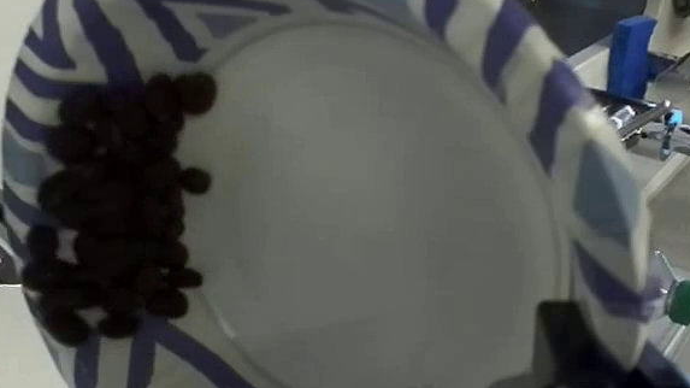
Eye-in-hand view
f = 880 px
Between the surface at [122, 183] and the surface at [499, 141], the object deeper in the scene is the surface at [122, 183].
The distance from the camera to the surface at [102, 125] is 19.8 cm.
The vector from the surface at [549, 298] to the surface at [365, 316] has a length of 4.7 cm.
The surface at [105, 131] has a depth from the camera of 19.9 cm.
